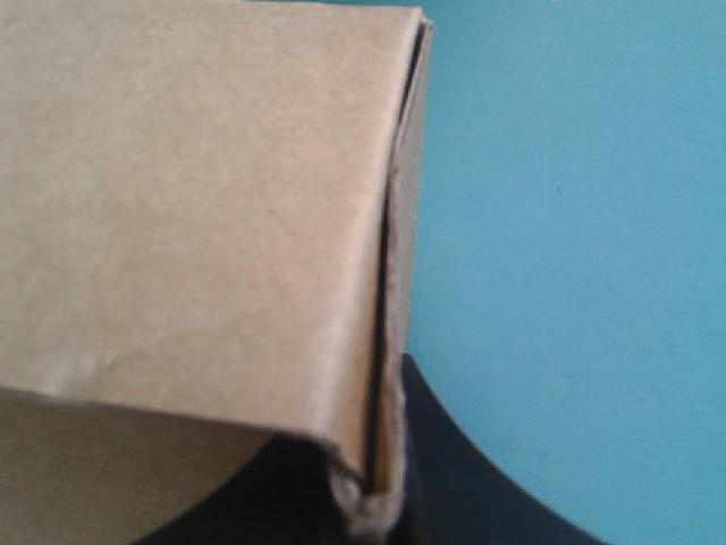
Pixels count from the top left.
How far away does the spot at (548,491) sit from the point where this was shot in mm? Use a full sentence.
Relative to the camera, the spot at (548,491) sits at a depth of 282 mm.
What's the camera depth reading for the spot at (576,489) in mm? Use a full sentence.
The camera sees the spot at (576,489) at a depth of 281 mm.
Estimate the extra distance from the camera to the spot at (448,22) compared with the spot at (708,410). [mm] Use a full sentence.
The depth of the spot at (448,22) exceeds that of the spot at (708,410) by 72 mm.
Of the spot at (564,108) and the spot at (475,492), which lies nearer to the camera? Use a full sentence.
Of the spot at (564,108) and the spot at (475,492), the lower depth value goes to the spot at (475,492).
